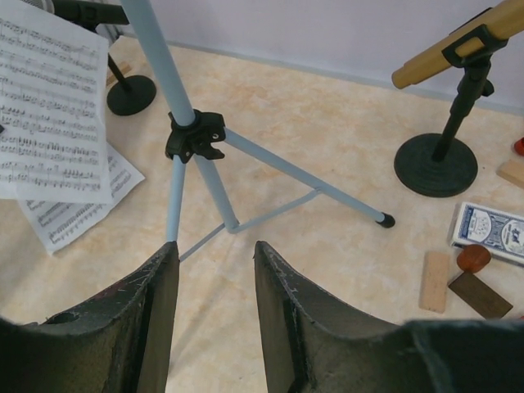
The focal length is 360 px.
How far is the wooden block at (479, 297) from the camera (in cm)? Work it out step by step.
Actual span ≈ 3.2 cm
Edge pixels: (472, 307), (488, 286)
Apparent span = √((488 - 472)² + (307 - 286)²) = 26 px
Depth = focal length · actual span / apparent span = 360 · 3.2 / 26 = 44.3 cm
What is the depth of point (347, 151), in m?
0.59
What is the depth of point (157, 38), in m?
0.26
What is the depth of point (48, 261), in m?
0.60
